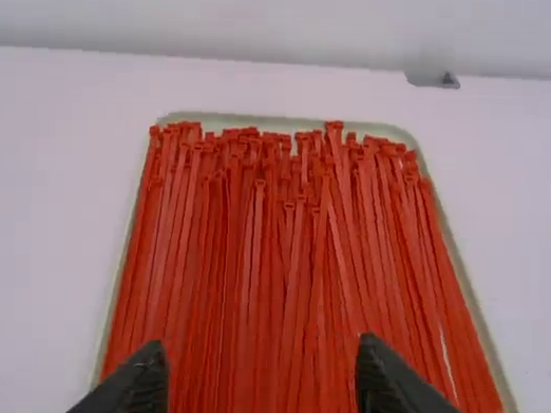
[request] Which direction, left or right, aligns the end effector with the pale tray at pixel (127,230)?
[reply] left
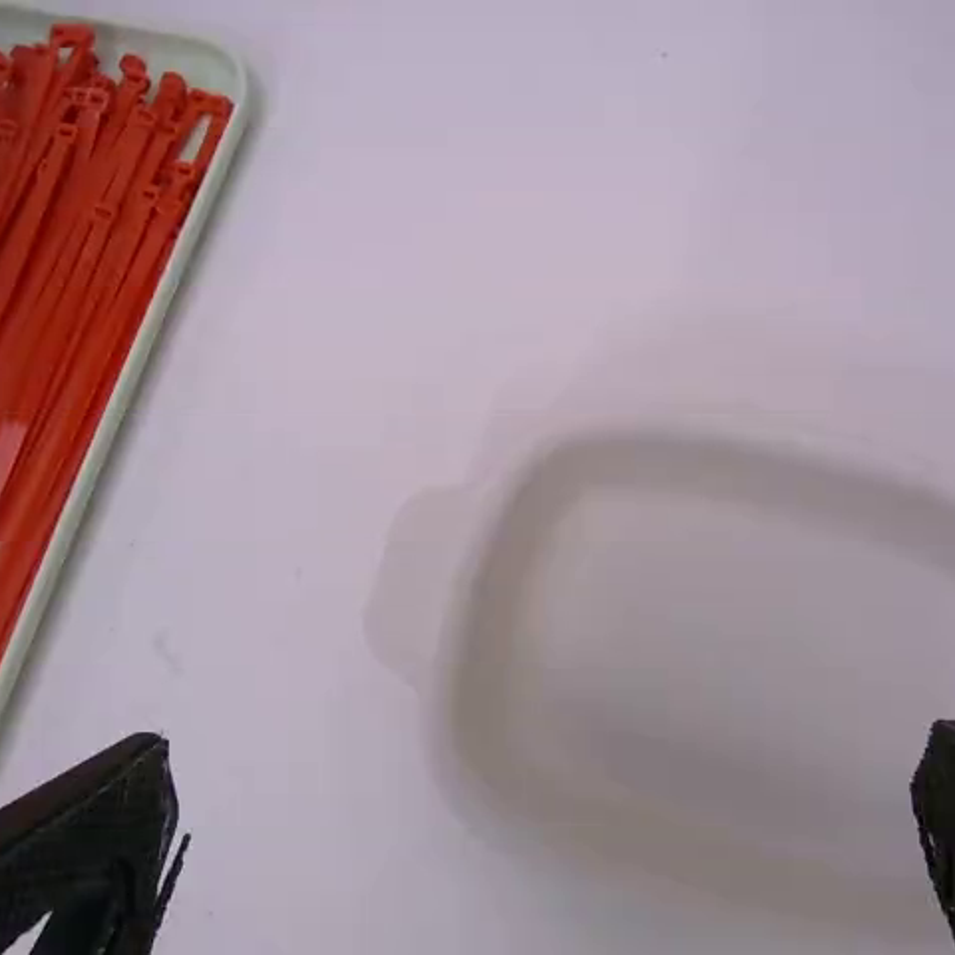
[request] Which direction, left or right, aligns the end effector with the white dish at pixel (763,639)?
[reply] right
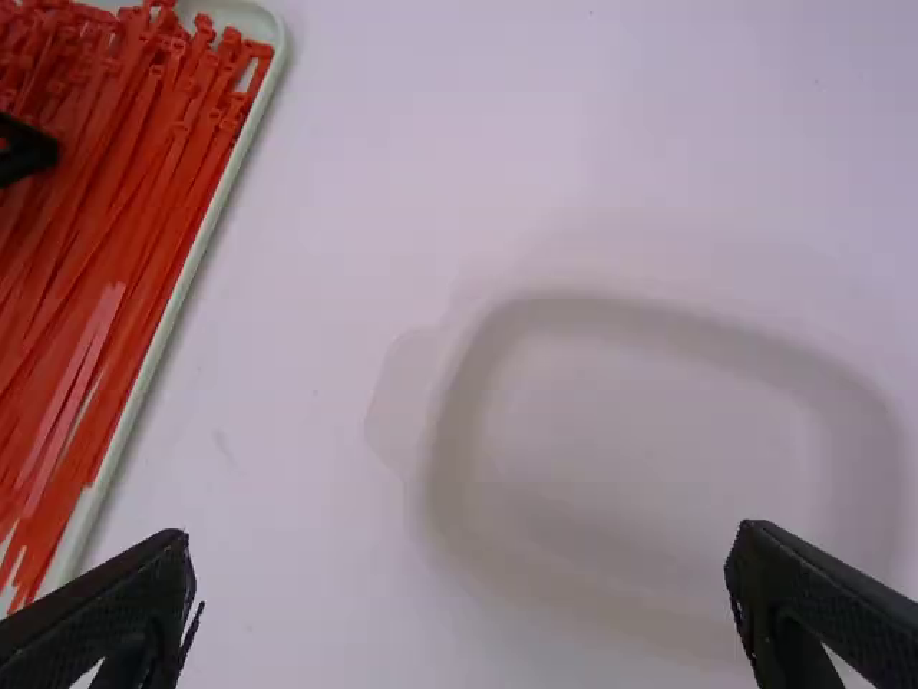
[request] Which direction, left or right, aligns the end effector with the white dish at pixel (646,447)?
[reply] right
